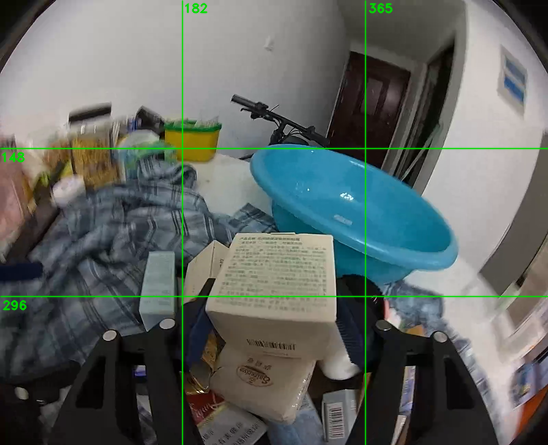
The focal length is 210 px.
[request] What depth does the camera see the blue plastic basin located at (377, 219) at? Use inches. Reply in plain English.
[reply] 15.7 inches from the camera.
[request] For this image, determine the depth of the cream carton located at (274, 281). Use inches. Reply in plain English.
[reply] About 3.8 inches from the camera.
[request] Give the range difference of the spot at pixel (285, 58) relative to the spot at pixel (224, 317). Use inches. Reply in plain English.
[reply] It's 43.5 inches farther away.
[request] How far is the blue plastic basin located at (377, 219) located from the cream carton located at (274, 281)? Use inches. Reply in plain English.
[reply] It comes to 14.6 inches.
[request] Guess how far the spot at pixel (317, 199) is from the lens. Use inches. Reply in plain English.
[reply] Approximately 16.2 inches.
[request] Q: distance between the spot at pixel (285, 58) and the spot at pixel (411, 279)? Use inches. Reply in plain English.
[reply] Roughly 64.6 inches.
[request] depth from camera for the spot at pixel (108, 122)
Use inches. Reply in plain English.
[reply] Approximately 10.3 inches.
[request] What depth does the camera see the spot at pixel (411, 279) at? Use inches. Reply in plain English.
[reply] Estimated at 11.4 inches.
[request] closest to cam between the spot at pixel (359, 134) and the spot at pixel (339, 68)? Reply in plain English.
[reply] It's the spot at pixel (339, 68).
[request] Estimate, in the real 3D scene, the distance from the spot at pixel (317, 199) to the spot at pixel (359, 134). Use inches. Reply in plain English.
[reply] Roughly 151.7 inches in a straight line.
